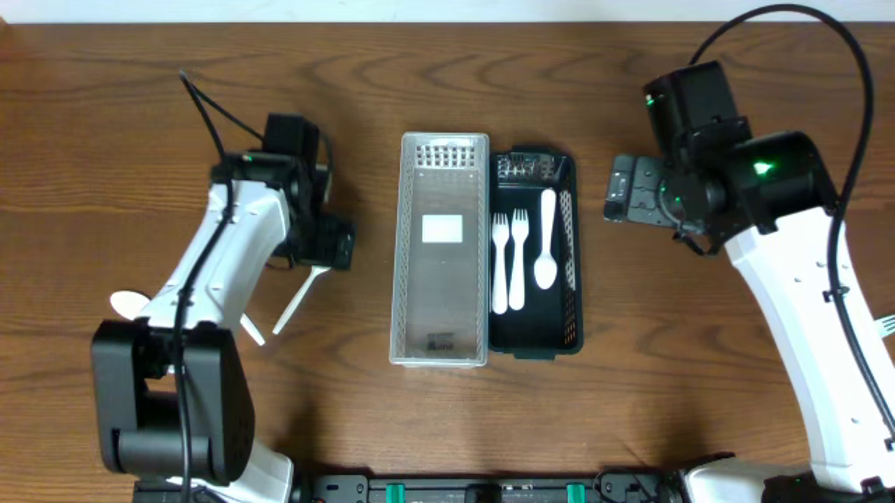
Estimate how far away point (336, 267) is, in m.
0.79
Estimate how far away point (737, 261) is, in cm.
46.2
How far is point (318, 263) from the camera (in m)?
0.78
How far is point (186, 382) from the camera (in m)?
0.44
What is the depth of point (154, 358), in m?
0.47
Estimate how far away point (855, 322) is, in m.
0.41
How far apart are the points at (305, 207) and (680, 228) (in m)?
0.37
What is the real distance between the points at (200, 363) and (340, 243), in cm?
37.8
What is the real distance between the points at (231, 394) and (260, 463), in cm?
18.5
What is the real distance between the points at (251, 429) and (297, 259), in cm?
30.0
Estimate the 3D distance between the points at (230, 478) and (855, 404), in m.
0.42
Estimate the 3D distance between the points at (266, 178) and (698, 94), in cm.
37.8
